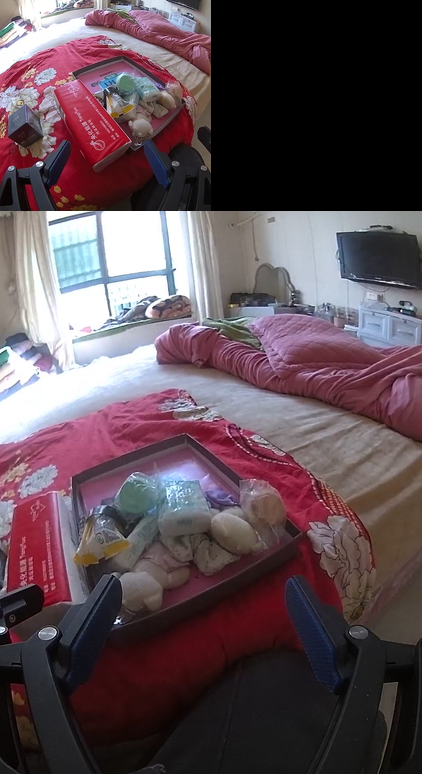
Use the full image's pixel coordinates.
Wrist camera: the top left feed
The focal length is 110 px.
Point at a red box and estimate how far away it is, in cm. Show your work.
Location: (90, 119)
Edges: (71, 134), (105, 110)
Size in pixels = sqrt((105 - 71)^2 + (134 - 110)^2) = 42 px
True size: about 7.1 cm
Distance = focal length * true size / size in pixels = 110 * 7.1 / 42 = 18.6 cm
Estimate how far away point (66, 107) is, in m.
0.190
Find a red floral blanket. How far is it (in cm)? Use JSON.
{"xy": [25, 86], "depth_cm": 35.1}
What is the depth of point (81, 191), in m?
0.178
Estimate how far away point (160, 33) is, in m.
0.561
